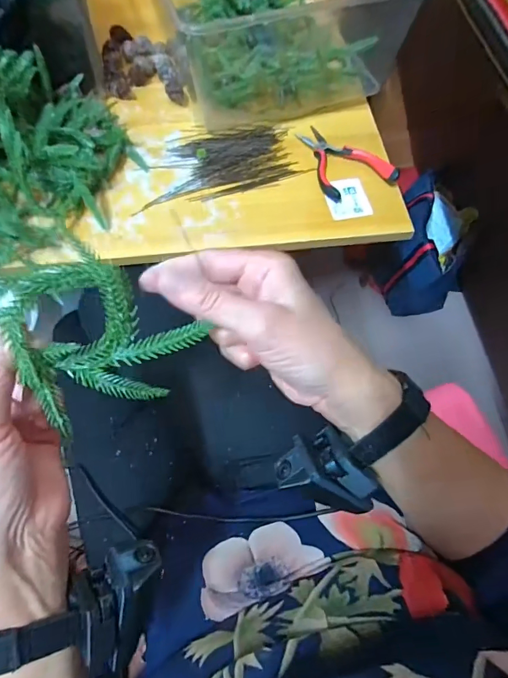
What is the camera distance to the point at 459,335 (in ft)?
3.184

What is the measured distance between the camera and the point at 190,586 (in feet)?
1.014

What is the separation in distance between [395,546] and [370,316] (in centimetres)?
76.1

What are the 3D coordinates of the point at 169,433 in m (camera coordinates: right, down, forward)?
(-0.096, 0.107, 0.459)

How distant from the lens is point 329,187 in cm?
49.2

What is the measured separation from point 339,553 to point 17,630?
0.201 m

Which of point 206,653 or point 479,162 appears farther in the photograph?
point 479,162

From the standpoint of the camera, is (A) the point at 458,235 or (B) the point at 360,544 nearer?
(B) the point at 360,544

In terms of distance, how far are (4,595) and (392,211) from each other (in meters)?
0.496

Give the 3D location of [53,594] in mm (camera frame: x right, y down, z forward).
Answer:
(-106, 135, 214)

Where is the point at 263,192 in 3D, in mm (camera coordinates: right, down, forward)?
(11, -178, 492)

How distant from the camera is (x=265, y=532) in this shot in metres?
0.308

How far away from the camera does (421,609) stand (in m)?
0.248

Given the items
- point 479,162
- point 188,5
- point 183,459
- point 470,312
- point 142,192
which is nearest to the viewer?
point 183,459

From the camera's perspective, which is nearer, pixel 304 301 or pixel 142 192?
pixel 304 301

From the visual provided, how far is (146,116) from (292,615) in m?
0.583

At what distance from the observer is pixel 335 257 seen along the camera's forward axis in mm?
1056

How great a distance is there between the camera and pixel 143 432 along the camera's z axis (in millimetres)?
459

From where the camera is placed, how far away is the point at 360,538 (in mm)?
298

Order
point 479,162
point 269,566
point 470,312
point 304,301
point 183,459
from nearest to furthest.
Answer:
point 304,301, point 269,566, point 183,459, point 479,162, point 470,312

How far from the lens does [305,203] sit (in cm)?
49.2

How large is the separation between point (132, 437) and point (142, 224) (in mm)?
247

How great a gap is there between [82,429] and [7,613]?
260 millimetres
